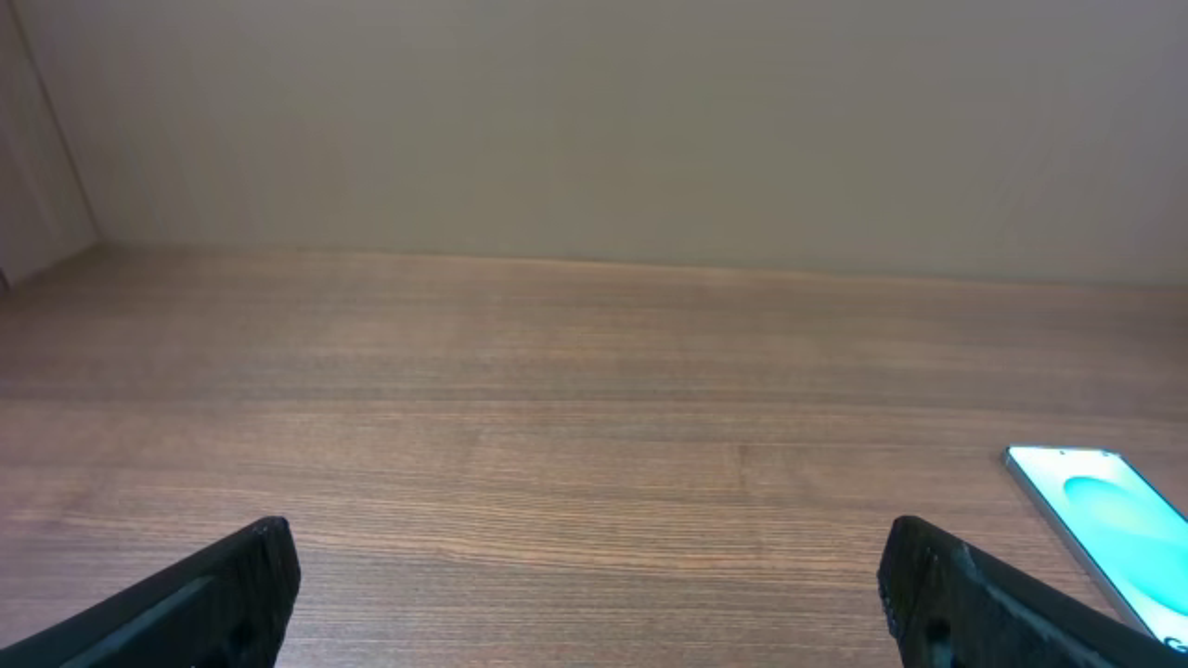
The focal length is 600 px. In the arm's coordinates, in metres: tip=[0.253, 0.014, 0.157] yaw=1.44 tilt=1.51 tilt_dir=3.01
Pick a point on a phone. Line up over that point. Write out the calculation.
Phone: at (1116, 520)
Going straight down, the gripper lands: below the image
Offset right in the image: about 0.287 m
Offset up in the image: about 0.165 m
Image right, in the arm's axes = (cos(yaw), sin(yaw)) = (cos(1.44), sin(1.44)) = (0.130, 0.991)
Image up, in the arm's axes = (-sin(yaw), cos(yaw)) = (-0.991, 0.130)
Move = offset right * image right + offset up * image up = 0.287 * (0.130, 0.991) + 0.165 * (-0.991, 0.130) = (-0.126, 0.306) m
Goal = tip + move = (0.253, 0.014) + (-0.126, 0.306) = (0.127, 0.320) m
Length of the move = sqrt((-0.126)^2 + 0.306^2) = 0.331 m
Lined up already (within 0.02 m)? 0.331 >= 0.02, so no
